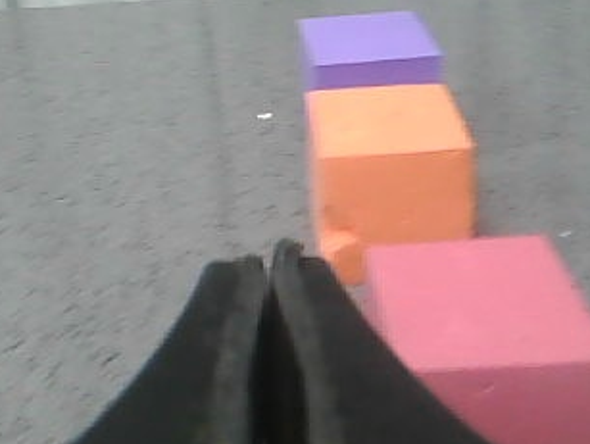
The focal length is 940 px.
Depth of pixel column 293, row 408 from the viewer? Roughly is fine.
Approximately 96 mm.

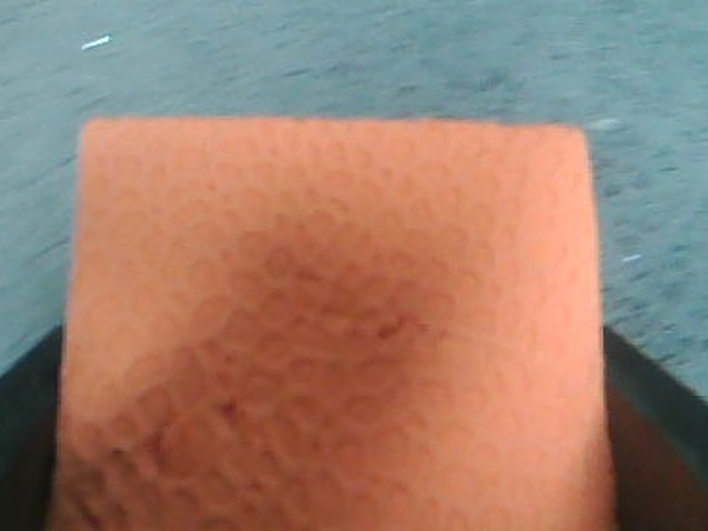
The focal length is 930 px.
Depth of pixel column 560, row 366 from the viewer? Roughly is fine.
Approximately 99 mm.

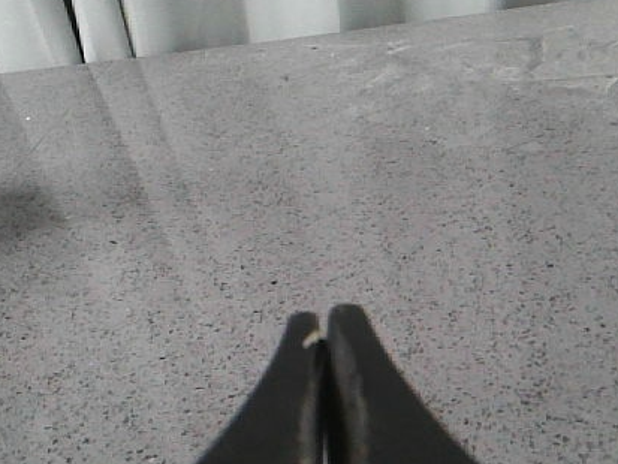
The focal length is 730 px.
Depth of pixel column 331, row 80 from the viewer? Roughly is fine.
Approximately 645 mm.

